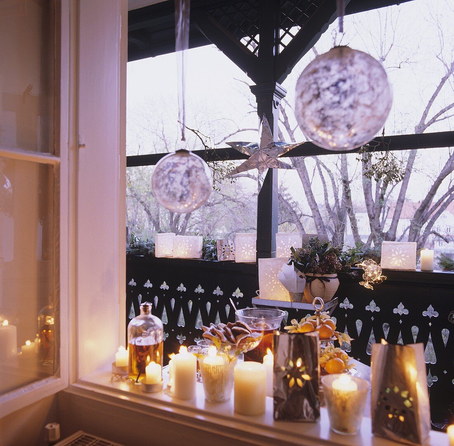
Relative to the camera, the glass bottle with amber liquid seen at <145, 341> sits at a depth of 1.54 m.
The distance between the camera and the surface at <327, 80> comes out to 1.29 m.
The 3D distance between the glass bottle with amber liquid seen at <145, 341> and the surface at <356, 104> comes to 0.74 m.
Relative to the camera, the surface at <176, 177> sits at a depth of 1.46 m.
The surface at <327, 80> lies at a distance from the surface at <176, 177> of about 0.40 m.
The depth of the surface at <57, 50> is 1.51 m.
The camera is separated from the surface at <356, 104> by 1.28 m.
